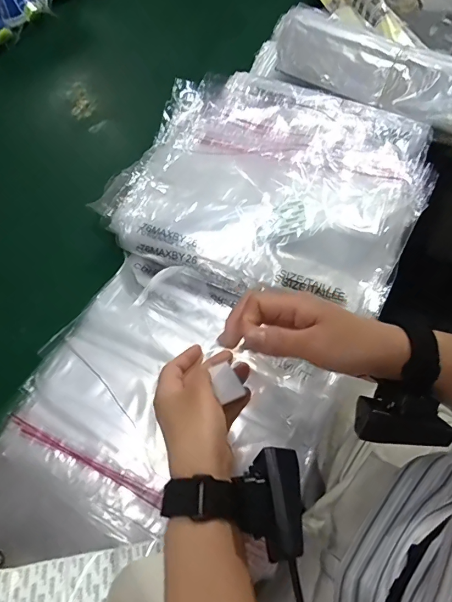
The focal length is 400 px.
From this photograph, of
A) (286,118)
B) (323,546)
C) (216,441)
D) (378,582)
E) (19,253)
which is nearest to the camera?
(216,441)

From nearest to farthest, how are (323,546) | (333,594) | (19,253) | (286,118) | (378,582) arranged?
(378,582) < (333,594) < (323,546) < (286,118) < (19,253)

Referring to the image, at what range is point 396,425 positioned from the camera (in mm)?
301

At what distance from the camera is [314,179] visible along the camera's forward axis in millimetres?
439

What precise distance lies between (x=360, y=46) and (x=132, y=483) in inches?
22.28

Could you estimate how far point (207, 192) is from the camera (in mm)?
449

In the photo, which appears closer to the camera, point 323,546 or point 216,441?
point 216,441

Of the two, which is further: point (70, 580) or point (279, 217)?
point (279, 217)

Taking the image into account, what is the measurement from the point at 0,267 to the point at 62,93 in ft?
1.15

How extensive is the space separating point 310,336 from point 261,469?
100 millimetres

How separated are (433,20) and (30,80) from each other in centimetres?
72.7

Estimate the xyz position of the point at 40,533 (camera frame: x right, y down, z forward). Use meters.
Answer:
(-0.158, 0.199, 0.353)

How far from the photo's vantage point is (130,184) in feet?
1.63

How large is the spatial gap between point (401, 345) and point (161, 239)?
25.7cm

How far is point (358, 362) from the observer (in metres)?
0.29

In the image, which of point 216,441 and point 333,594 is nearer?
point 216,441

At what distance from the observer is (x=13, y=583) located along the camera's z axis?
12.10 inches

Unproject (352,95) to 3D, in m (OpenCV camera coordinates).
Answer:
(0.169, -0.274, 0.520)

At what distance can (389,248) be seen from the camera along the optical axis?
1.398 ft

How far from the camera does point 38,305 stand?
865 mm

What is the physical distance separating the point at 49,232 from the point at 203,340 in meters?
0.57

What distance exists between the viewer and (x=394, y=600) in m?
0.30

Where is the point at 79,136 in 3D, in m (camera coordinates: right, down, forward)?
(-0.288, -0.326, 0.802)
